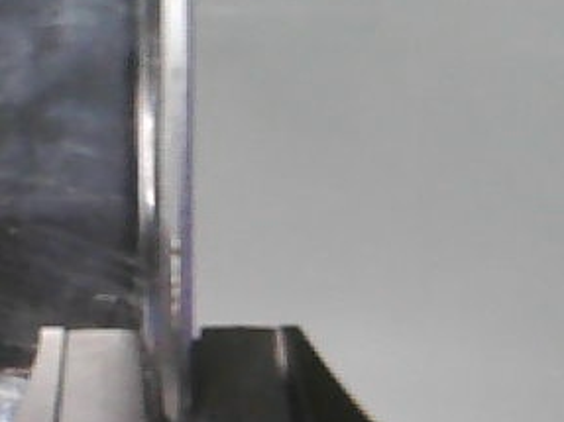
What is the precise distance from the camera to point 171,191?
5.59 inches

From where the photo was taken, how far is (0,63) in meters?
0.169

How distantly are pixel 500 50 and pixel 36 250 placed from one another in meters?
1.235

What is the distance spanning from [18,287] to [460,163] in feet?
3.892

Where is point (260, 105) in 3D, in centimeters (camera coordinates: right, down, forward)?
(-3.3, -16.9, 154.7)

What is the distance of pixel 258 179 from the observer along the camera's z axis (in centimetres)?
159.7

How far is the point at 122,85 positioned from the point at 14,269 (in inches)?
1.60

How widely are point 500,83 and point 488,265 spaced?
25.2 cm

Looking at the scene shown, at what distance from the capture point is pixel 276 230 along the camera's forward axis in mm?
1546

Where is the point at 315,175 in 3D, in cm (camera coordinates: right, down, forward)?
(5.0, -5.3, 146.9)

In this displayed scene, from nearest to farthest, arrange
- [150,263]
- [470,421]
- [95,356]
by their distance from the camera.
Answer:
1. [95,356]
2. [150,263]
3. [470,421]

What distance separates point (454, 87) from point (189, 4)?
4.017 feet

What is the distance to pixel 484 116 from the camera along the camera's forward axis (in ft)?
4.358

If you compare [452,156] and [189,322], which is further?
[452,156]

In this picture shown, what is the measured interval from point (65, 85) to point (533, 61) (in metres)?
1.241

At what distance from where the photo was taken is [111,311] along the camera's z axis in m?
0.160

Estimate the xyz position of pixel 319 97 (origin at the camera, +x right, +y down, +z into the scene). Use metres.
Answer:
(0.056, -0.170, 1.452)

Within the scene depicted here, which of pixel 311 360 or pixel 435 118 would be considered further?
pixel 435 118

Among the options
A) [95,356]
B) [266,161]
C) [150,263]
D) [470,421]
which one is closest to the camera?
[95,356]

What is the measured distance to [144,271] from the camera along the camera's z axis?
5.84 inches

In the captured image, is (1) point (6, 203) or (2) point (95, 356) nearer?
(2) point (95, 356)

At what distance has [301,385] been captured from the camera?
10.3 centimetres

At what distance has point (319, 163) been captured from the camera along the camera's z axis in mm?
1469
